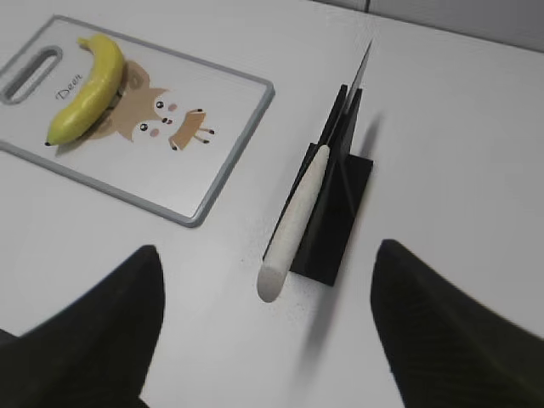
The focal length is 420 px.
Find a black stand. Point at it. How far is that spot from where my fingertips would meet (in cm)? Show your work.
Where the fingertips would meet: pixel (269, 275), depth: about 12.1 cm
Black stand: pixel (321, 246), depth: about 44.2 cm
Forward = object depth - fingertip depth = 44.2 - 12.1 = 32.1 cm
Right of the fingertips: about 5.2 cm
Down from the fingertips: about 3.7 cm
Distance = sqrt(forward^2 + right^2 + down^2) = sqrt(32.1^2 + 5.2^2 + 3.7^2) = 32.7 cm
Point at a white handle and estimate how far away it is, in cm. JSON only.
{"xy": [286, 241], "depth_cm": 29.3}
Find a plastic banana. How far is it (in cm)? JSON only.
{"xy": [89, 104], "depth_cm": 51.0}
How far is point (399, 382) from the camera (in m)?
0.103
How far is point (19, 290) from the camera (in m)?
0.441
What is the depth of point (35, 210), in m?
0.485
